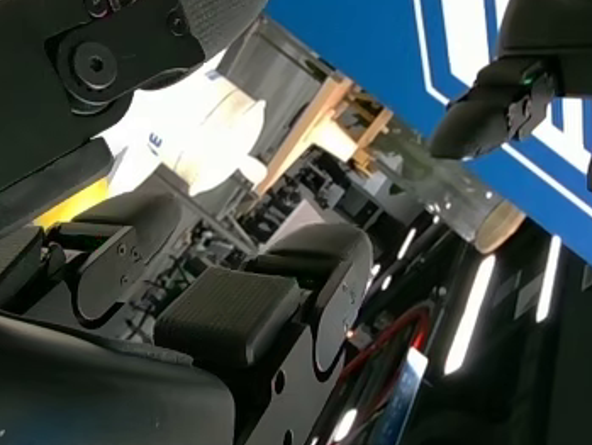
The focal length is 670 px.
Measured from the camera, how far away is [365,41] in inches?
50.88

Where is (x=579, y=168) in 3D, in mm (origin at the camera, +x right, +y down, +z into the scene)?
(484, -93, 1193)

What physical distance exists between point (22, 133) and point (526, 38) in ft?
0.939

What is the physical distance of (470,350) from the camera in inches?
189.23

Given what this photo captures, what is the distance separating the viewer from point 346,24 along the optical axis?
129.1 centimetres

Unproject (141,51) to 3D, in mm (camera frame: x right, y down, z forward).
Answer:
(-20, -22, 85)

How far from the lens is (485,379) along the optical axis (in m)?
4.424

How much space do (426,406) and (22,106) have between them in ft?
16.041

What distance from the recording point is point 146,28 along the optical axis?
87 mm

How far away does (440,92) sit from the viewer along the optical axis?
50.08 inches

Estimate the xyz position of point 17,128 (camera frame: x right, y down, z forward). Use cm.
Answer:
(-3.2, -1.1, 7.4)

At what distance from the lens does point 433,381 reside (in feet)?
15.952

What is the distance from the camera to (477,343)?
189.21 inches

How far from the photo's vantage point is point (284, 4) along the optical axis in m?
1.332
